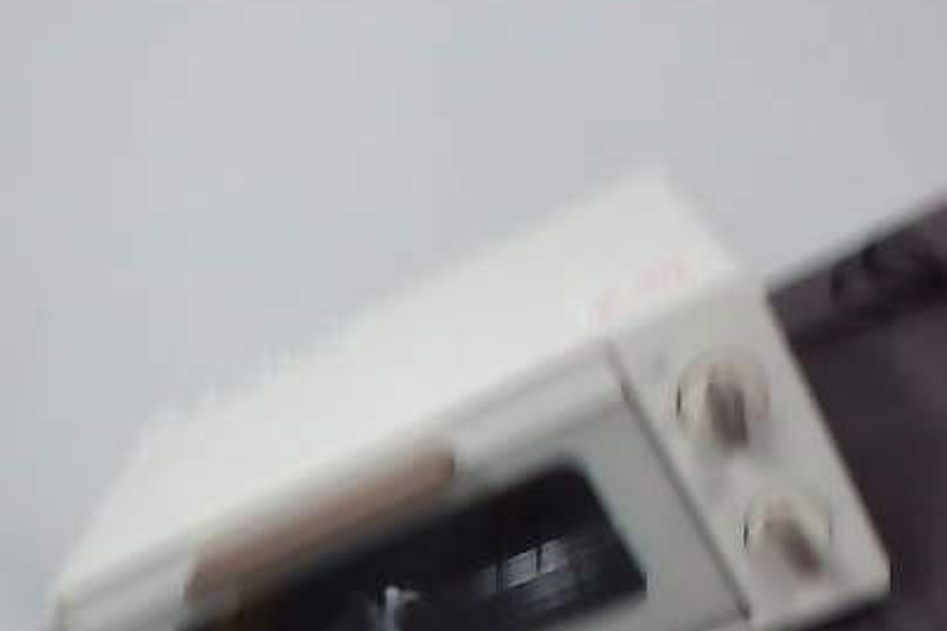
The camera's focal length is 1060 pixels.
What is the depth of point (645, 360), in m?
0.44
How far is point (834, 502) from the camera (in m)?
0.47
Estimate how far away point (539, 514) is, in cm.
48.3
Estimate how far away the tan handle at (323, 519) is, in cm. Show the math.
True size ~ 13.2 cm
Edges: (186, 583), (454, 459)
Size in the image = sqrt((454 - 186)**2 + (583 - 459)**2) = 295 px
Distance = focal length * true size / size in the image = 1060 * 13.2 / 295 = 47.4 cm
